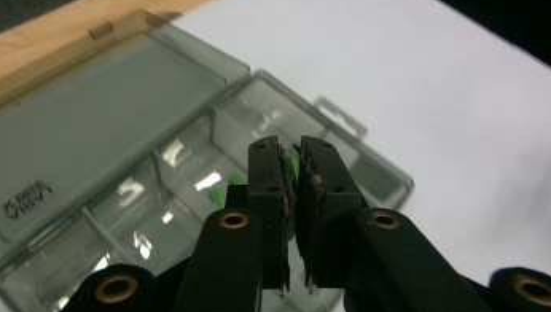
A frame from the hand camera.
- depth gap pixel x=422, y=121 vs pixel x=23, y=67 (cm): 6.0
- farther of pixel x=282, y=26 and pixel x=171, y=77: pixel x=282, y=26
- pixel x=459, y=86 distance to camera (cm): 33.6
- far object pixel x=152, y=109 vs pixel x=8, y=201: pixel x=152, y=109
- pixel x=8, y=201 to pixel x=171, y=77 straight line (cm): 13.7
